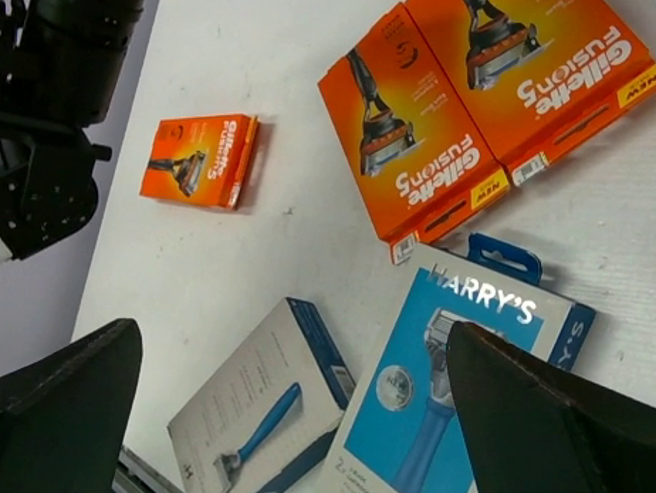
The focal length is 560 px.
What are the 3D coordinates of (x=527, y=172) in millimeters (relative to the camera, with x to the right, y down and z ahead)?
(122, -45, 350)

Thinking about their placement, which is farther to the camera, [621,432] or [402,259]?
[402,259]

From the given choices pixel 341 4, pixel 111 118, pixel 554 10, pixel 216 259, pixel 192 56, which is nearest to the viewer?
pixel 554 10

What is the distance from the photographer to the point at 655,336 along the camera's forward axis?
1.000 ft

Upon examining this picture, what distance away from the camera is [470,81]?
391 mm

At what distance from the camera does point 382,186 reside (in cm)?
42.4

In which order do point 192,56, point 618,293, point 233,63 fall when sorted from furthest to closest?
1. point 192,56
2. point 233,63
3. point 618,293

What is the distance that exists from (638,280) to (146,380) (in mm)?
509

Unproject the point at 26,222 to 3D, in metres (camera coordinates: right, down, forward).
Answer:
(-0.181, -0.014, 0.323)

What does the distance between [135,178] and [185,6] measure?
0.252 m

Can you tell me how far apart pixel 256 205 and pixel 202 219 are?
93 millimetres

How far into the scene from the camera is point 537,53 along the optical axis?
36.2 centimetres

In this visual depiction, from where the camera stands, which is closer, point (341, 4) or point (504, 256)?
point (504, 256)

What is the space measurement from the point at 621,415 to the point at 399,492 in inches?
11.47

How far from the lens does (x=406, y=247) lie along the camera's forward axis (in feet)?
1.321

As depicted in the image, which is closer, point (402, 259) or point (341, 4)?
point (402, 259)

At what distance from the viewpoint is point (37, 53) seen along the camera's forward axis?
0.974 feet

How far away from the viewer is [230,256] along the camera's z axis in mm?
573

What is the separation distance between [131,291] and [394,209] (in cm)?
42.2

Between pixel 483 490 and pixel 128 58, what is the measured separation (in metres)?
0.899

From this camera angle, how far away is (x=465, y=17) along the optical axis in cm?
40.7

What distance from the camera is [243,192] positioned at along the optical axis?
1.910 feet

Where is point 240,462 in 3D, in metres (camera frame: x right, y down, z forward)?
(-0.070, 0.174, 0.444)
